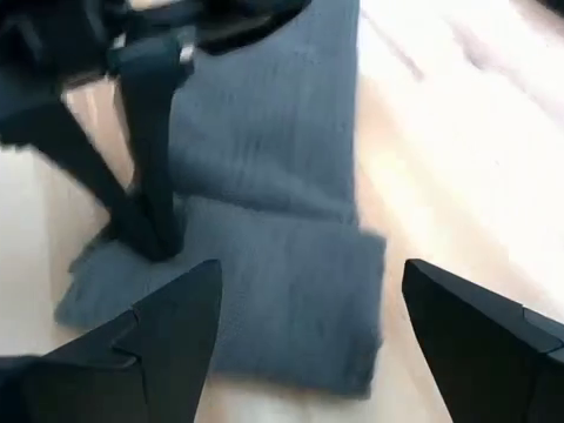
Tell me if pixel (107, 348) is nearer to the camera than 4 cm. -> nope
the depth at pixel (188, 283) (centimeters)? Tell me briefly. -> In camera coordinates, pixel (188, 283) has a depth of 8.4 cm.
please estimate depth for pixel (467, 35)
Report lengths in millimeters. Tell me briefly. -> Looking through the camera, pixel (467, 35) is about 317 mm away.
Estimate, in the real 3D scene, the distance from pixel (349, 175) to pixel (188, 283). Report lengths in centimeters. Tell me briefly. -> In the real scene, pixel (349, 175) and pixel (188, 283) are separated by 14.4 cm, point to point.
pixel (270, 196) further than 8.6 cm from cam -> yep
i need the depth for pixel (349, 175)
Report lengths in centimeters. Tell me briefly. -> Measured from the camera, pixel (349, 175) is 21.0 cm away.
